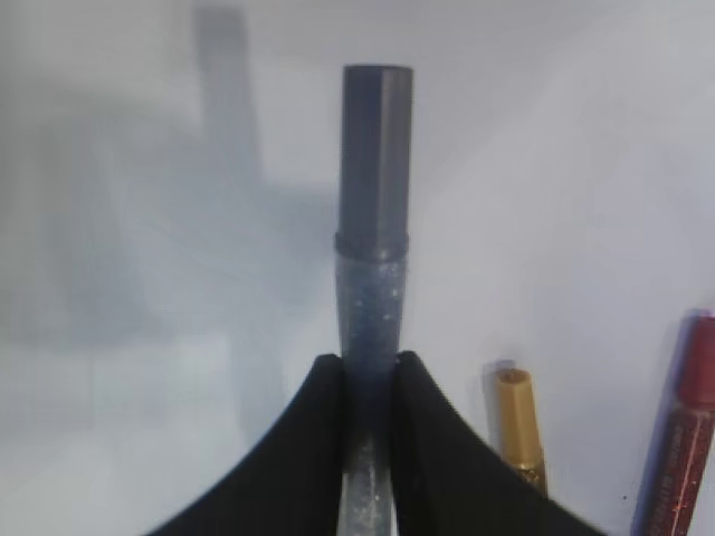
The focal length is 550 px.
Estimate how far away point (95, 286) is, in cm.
16.1
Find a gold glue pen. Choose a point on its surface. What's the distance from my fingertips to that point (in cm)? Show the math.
Where the fingertips would meet: pixel (368, 394), depth: about 12.0 cm
Gold glue pen: pixel (522, 451), depth: about 18.7 cm
Ahead = object depth - fingertip depth = 18.7 - 12.0 = 6.7 cm
Right of the fingertips: about 5.3 cm
Down from the fingertips: about 3.7 cm
Distance = sqrt(ahead^2 + right^2 + down^2) = sqrt(6.7^2 + 5.3^2 + 3.7^2) = 9.3 cm
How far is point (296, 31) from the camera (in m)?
0.156
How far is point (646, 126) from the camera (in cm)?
18.2
